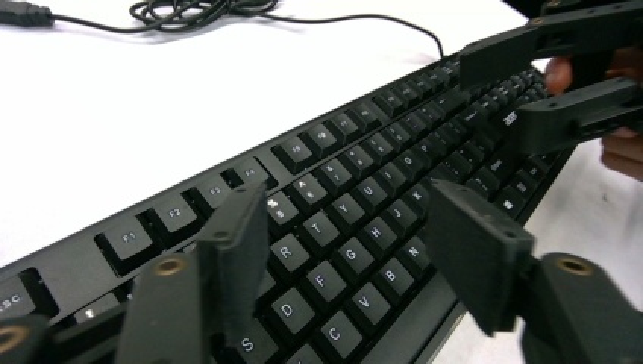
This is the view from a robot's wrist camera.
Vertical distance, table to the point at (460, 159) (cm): 2.0
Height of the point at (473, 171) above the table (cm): 1.7
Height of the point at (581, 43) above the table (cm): 9.5
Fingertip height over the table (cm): 6.1
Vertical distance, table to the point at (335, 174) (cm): 2.3
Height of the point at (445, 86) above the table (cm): 1.9
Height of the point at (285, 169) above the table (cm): 1.9
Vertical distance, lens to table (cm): 15.2
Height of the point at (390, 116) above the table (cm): 1.9
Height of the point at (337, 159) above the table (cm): 2.3
